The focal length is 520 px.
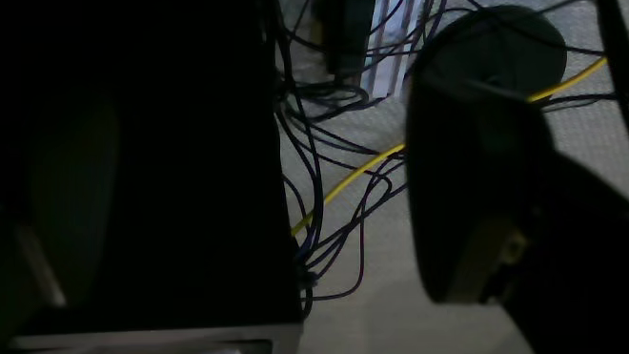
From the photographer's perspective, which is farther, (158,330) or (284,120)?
(284,120)

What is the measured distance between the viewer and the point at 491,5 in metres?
0.664

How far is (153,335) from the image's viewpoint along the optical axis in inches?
9.86

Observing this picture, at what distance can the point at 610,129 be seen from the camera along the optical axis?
83.9cm

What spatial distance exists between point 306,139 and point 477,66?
0.831ft

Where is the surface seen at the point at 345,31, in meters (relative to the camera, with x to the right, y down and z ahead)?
(0.036, -0.177, 0.621)

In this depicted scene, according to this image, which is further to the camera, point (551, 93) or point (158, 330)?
point (551, 93)

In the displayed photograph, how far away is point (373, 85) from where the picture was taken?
697mm

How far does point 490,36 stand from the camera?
2.220 ft

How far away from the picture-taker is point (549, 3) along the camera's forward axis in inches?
26.54

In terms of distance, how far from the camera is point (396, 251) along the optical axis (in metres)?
1.066

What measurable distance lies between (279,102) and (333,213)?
251 millimetres

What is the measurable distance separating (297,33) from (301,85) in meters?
0.073

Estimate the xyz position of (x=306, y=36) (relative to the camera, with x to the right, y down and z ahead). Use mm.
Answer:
(-11, -180, 654)

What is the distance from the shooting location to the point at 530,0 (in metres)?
0.668

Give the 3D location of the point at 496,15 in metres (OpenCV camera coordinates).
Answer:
(0.229, -0.205, 0.665)

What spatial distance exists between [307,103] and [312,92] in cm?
2.3

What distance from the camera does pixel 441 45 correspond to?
675 millimetres

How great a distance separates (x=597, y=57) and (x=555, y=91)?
6.8cm

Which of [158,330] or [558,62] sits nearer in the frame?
[158,330]

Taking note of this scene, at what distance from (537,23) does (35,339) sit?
0.664m
